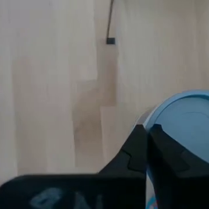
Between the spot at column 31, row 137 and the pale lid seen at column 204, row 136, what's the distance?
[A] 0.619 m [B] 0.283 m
[B]
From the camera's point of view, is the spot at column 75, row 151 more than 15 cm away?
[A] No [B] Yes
[B]
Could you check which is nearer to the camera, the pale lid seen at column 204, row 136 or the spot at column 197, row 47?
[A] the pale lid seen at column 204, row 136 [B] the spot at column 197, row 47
[A]
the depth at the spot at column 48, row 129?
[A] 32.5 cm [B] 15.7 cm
[A]
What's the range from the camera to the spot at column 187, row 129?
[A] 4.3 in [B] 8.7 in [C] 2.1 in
[A]
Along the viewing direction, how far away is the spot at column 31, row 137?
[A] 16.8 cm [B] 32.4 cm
[B]
